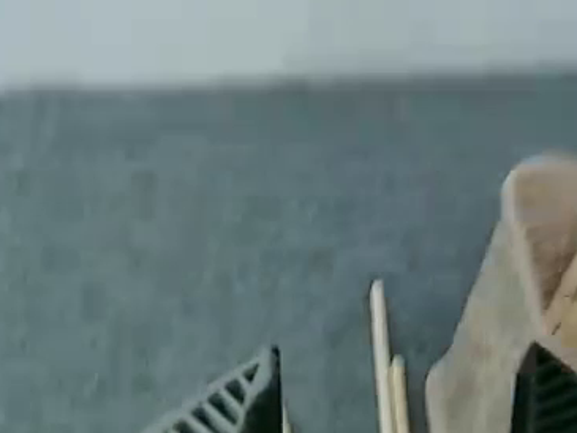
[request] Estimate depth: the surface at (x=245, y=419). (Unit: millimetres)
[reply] It's roughly 105 mm from the lens.
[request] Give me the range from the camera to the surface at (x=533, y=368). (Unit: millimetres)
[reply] 110 mm or so.
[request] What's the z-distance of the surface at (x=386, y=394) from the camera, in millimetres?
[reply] Depth: 281 mm.
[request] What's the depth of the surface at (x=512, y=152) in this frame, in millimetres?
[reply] The surface at (x=512, y=152) sits about 339 mm away.
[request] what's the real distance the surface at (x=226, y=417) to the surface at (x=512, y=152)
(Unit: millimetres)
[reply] Close to 267 mm.
